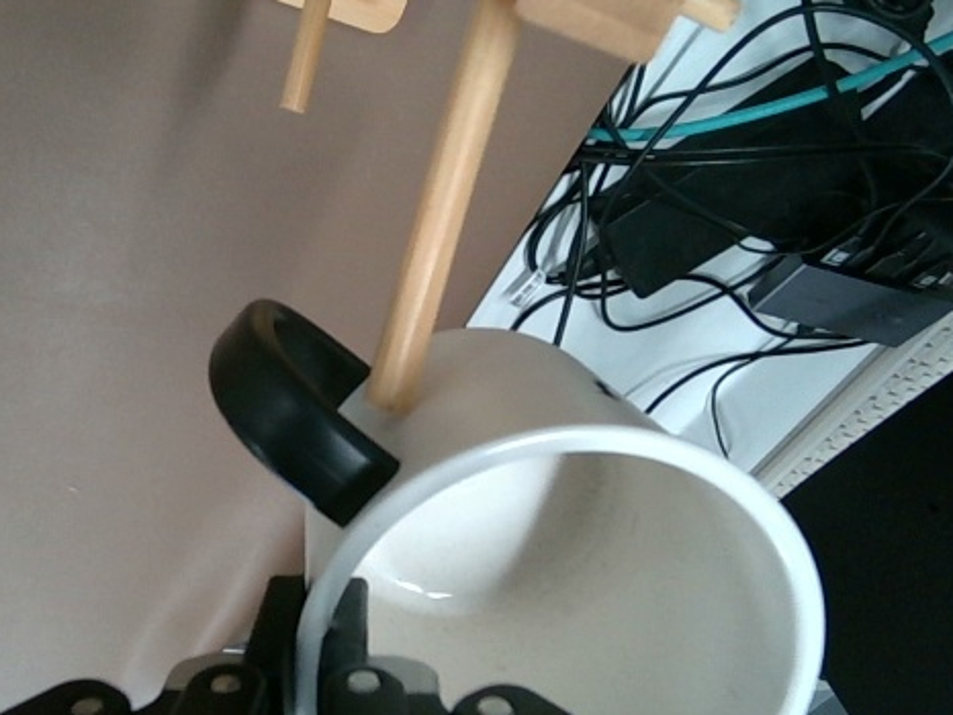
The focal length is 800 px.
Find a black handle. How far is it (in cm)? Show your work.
Position in the image: (283, 378)
Endpoints: (223, 332), (388, 479)
Size in pixels = √((388 − 223)² + (479 − 332)²) = 221 px
True size ≈ 3.8 cm
Depth = focal length × true size / size in pixels = 800 × 3.8 / 221 = 13.8 cm
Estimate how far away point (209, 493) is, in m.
0.670
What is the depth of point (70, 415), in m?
0.586
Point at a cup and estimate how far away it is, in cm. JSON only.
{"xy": [547, 546], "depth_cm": 21.8}
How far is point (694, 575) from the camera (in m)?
0.177
